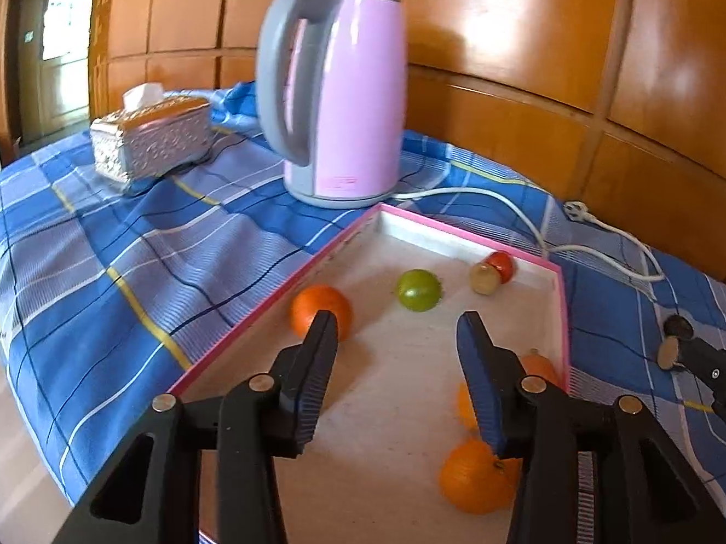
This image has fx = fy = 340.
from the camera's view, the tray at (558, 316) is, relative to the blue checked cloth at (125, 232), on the right.
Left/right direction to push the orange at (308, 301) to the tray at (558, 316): right.
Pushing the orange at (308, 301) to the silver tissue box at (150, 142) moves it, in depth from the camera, farther
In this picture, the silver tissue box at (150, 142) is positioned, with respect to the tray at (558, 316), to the left.
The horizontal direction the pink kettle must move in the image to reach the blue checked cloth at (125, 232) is left.
